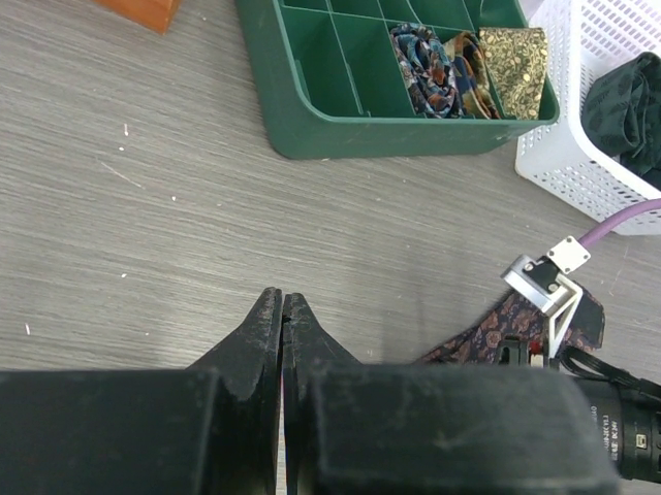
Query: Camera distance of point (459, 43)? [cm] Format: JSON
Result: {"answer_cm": 43.8}
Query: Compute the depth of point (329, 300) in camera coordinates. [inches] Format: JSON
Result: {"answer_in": 15.1}
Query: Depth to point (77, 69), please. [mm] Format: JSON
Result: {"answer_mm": 334}
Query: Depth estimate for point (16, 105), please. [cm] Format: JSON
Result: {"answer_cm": 30.4}
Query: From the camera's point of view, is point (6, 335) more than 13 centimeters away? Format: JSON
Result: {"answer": true}
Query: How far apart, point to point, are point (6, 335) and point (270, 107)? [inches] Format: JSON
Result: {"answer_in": 10.3}
